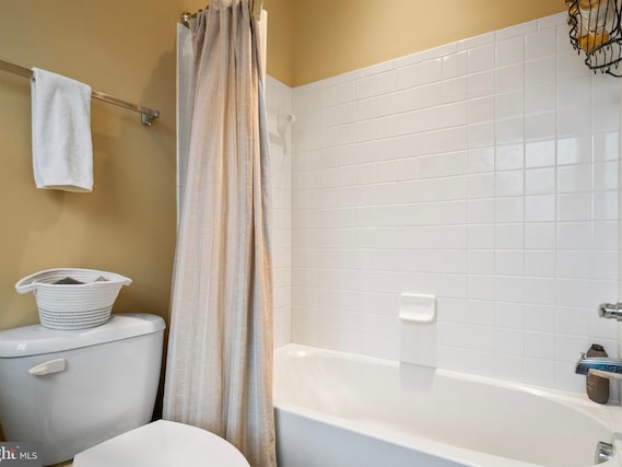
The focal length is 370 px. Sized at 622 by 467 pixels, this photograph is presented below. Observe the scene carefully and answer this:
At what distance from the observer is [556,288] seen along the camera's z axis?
1.50 meters

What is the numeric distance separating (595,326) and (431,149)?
995 mm

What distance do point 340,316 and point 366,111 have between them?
3.66 ft

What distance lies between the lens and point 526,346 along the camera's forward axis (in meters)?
1.55

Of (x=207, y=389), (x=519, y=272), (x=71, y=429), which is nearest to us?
(x=71, y=429)

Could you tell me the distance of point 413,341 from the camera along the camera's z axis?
1.80 meters

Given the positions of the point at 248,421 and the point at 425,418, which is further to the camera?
the point at 425,418

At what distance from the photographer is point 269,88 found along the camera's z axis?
2062mm

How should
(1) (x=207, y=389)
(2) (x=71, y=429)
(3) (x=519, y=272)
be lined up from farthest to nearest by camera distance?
(3) (x=519, y=272), (1) (x=207, y=389), (2) (x=71, y=429)

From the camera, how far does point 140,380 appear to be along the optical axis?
1.21m

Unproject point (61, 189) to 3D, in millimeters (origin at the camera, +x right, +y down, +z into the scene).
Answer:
(-793, -139, 1192)

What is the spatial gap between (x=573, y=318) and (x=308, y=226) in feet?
4.32

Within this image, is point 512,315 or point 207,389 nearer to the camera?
point 207,389

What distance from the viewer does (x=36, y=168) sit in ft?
3.67

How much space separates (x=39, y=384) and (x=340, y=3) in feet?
7.18

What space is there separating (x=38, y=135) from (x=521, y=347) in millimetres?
1929

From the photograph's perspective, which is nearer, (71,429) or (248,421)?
(71,429)

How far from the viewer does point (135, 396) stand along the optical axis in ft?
3.93

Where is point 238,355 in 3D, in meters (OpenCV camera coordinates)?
(-0.25, 0.42, 1.29)

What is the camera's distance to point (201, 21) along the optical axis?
4.75 feet

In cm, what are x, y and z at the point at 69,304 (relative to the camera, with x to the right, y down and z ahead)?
(-70, 21, 108)

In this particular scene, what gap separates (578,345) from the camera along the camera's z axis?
1.46m

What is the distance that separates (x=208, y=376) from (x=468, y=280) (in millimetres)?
1177
